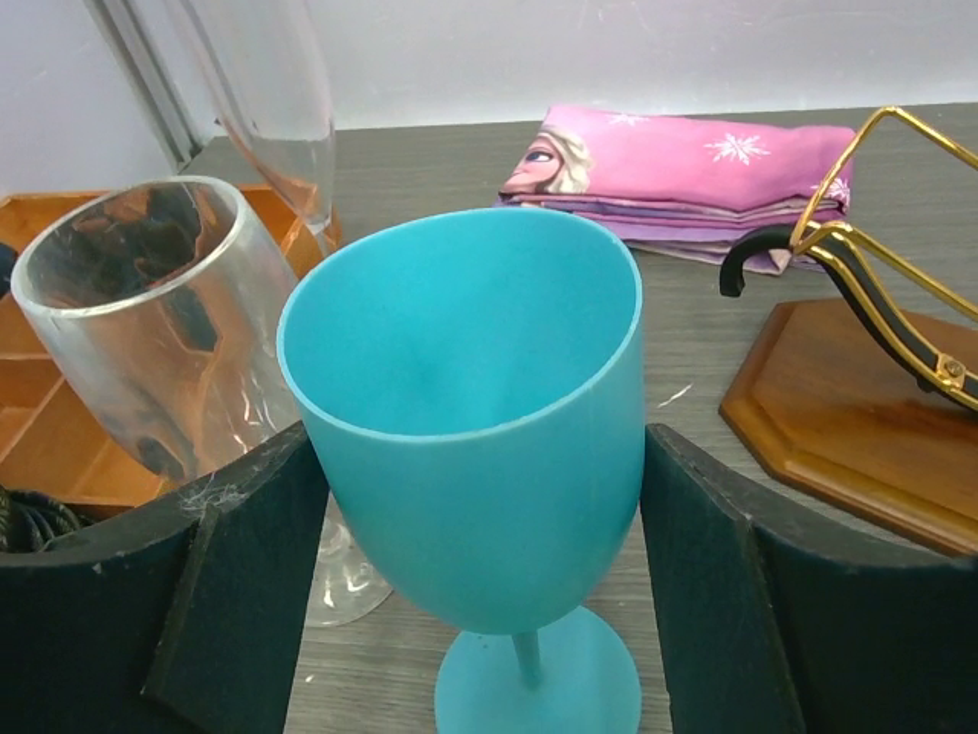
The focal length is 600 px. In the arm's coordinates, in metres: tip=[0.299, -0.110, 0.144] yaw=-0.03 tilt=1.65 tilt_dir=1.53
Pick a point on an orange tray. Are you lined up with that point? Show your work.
Orange tray: pixel (58, 454)
Where the gripper would land if it went straight down: (508, 638)
Gap right in the picture ≈ -0.229 m
Gap up in the picture ≈ 0.089 m
Picture right, in the arm's axes = (cos(yaw), sin(yaw)) = (cos(-0.03), sin(-0.03)) = (1.000, -0.030)
Picture up, in the arm's axes = (-sin(yaw), cos(yaw)) = (0.030, 1.000)
Move = gap right · picture right + gap up · picture up = -0.229 · (1.000, -0.030) + 0.089 · (0.030, 1.000) = (-0.226, 0.096) m
New position = tip + move = (0.299, -0.110) + (-0.226, 0.096) = (0.073, -0.014) m
Length of the move = √((-0.226)² + 0.096²) = 0.246 m
Lined up (within 0.02 m)? 0.246 ≥ 0.02, so no
